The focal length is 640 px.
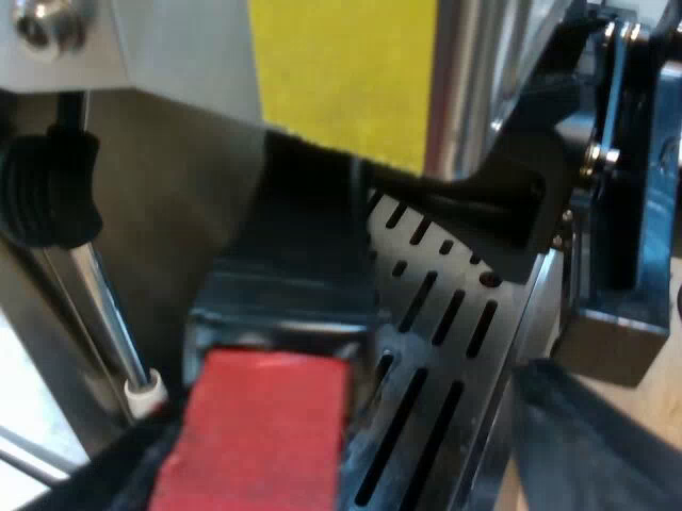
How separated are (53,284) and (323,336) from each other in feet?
0.401

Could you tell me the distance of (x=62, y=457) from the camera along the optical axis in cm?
23.4

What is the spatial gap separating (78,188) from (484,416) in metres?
0.111

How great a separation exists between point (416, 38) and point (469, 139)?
0.015 meters

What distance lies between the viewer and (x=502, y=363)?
27.4cm

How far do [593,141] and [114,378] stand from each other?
0.168 meters

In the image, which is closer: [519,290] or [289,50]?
[289,50]

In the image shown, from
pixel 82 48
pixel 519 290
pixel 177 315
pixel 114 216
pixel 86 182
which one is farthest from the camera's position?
pixel 519 290

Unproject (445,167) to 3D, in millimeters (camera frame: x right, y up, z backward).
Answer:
(13, 14, -87)

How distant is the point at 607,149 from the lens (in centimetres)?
18.9

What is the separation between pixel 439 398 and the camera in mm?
261

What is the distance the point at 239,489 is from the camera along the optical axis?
0.074 metres

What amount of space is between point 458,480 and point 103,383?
129 mm

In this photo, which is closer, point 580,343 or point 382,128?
point 382,128

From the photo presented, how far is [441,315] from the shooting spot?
0.294 m

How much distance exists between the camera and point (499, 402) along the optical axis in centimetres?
9.8

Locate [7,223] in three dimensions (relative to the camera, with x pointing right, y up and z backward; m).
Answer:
(-0.077, 0.011, -0.148)

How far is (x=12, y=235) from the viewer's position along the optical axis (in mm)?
150

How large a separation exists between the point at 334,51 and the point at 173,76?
28 millimetres

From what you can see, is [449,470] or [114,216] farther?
[449,470]

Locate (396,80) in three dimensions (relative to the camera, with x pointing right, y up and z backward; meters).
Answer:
(0.006, 0.024, -0.082)

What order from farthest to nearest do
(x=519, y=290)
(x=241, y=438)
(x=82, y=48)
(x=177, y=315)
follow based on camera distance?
1. (x=519, y=290)
2. (x=177, y=315)
3. (x=82, y=48)
4. (x=241, y=438)

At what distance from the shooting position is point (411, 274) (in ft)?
1.024
